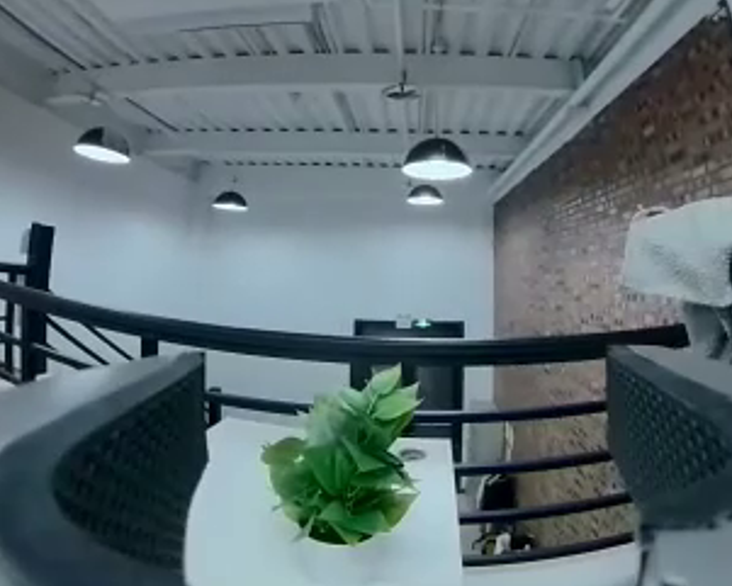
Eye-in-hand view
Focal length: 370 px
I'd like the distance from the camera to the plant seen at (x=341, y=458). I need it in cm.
47.0 cm
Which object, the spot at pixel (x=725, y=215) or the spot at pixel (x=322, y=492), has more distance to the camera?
the spot at pixel (x=322, y=492)
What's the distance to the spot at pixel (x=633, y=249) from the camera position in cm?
16.9 cm
